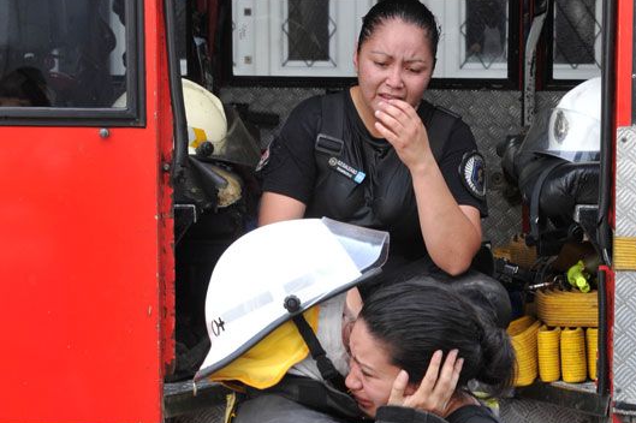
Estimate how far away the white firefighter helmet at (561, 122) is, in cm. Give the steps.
Edges: (586, 80), (586, 163)
True size: about 25.0 cm
Apparent size = 163 - 80 = 83 px
Focal length: about 2470 px
Distance = focal length * true size / apparent size = 2470 * 25.0 / 83 = 744.0 cm
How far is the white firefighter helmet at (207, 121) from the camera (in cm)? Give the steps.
Edges: (186, 78), (193, 154)
True size: about 23.8 cm
Apparent size = sqrt((193 - 186)^2 + (154 - 78)^2) = 76 px
Distance = focal length * true size / apparent size = 2470 * 23.8 / 76 = 773.5 cm
